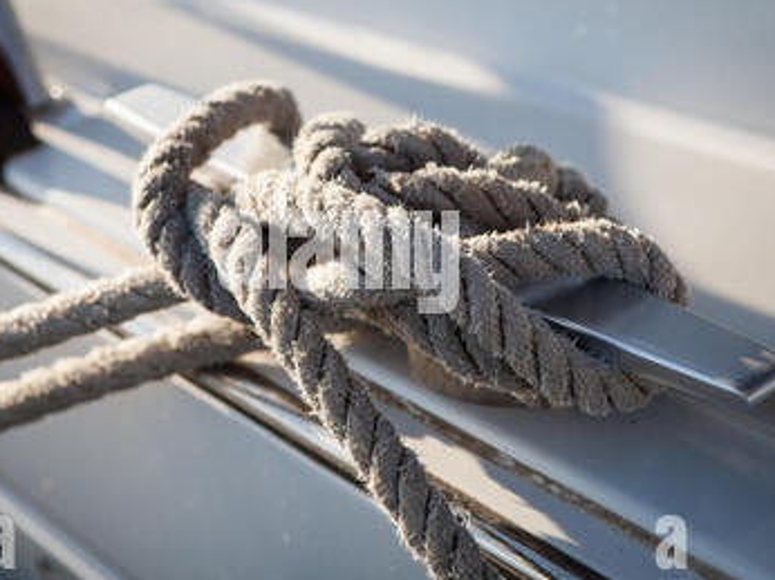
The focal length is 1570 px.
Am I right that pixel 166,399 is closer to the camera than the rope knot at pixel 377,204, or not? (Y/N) N
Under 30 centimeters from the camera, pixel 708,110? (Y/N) N
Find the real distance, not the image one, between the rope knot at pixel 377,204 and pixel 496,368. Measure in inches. 2.5 inches
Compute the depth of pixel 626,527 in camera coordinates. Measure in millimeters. 481 millimeters
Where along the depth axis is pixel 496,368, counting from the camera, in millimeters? 487 millimeters
